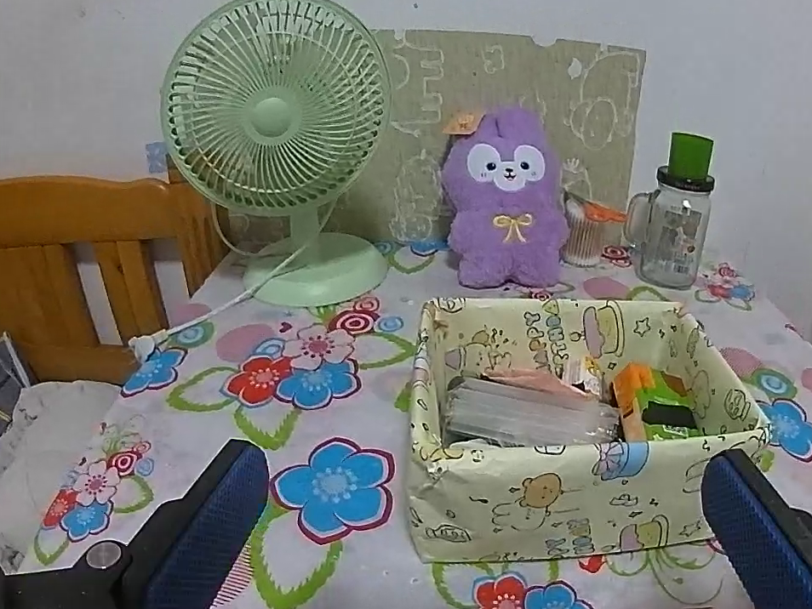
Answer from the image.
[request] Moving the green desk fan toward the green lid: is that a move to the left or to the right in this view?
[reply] right
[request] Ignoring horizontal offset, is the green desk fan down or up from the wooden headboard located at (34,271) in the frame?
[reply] up
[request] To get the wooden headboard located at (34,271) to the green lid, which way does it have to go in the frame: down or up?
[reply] up
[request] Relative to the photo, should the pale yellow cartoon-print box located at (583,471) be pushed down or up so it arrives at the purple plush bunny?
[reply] up
